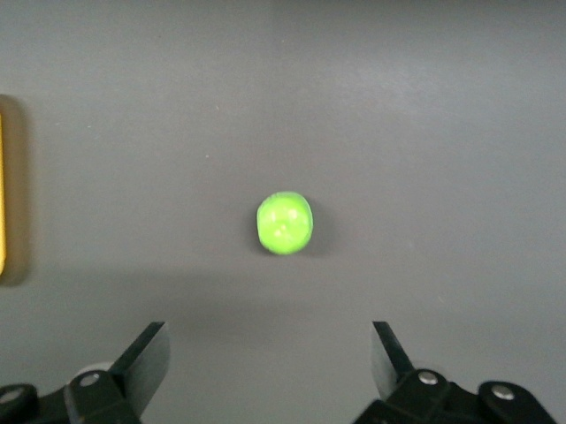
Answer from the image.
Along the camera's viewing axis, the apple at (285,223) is 39.8 centimetres out.
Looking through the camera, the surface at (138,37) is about 44.5 centimetres away.
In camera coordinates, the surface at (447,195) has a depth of 45.0 centimetres.
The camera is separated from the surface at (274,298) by 47.5 centimetres.
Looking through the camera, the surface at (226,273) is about 47.4 centimetres away.
